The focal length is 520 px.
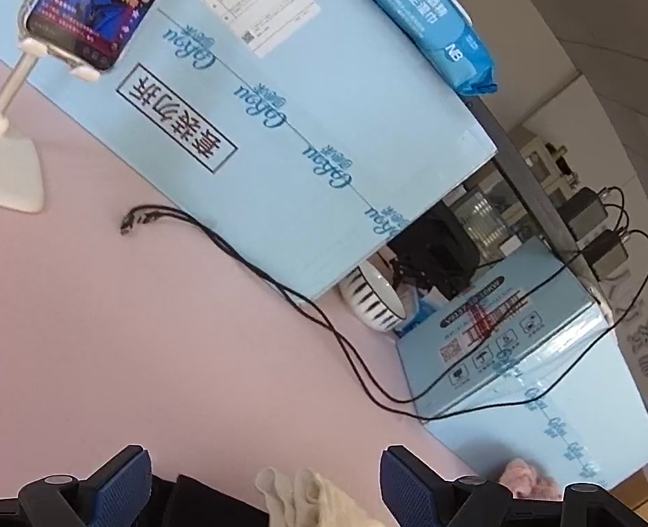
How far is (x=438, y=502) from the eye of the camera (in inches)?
4.12

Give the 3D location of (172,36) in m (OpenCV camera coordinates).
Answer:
(-0.131, -0.210, 0.423)

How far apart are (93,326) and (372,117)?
12.31 inches

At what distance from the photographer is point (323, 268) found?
539mm

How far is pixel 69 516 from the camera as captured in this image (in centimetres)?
7.4

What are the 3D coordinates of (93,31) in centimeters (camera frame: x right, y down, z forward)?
(-13.8, -15.1, 27.7)

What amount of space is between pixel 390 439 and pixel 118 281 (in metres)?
0.34

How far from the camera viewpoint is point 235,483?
0.30 m

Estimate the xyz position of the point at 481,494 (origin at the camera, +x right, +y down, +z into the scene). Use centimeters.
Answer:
(3.2, 4.5, 9.2)

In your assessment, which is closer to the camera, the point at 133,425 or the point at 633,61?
the point at 133,425

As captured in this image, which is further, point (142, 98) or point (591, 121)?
point (591, 121)

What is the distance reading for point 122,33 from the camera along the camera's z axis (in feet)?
0.96

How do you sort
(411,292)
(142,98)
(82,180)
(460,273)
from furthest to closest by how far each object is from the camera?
(460,273)
(411,292)
(142,98)
(82,180)

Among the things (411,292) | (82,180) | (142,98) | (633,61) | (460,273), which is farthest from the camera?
(633,61)

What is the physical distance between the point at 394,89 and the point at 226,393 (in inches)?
12.10

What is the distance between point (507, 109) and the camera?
13.206 ft

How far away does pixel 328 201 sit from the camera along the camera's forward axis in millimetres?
507

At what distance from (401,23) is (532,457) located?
2.017ft

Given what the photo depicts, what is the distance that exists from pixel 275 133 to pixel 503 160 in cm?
27.5

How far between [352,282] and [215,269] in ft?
0.86

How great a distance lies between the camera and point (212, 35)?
0.43 metres

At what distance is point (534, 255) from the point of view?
26.76 inches

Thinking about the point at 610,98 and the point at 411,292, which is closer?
the point at 411,292
